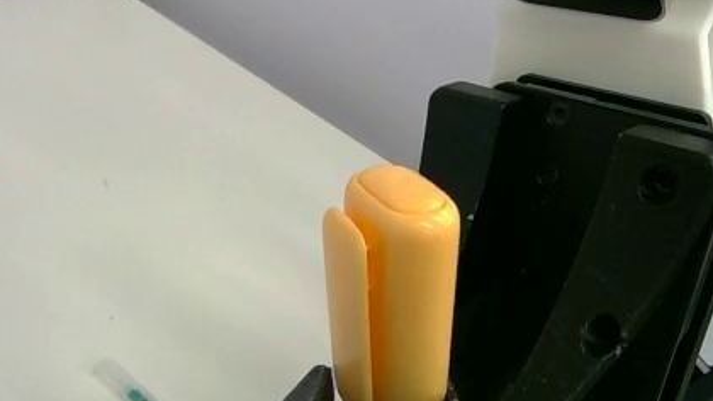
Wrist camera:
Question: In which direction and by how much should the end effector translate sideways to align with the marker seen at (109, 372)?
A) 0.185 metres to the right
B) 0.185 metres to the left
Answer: B

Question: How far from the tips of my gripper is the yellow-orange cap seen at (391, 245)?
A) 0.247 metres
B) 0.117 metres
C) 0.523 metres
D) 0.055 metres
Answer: D

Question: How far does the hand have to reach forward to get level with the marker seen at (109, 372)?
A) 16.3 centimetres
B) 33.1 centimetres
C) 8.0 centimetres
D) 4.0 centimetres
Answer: A

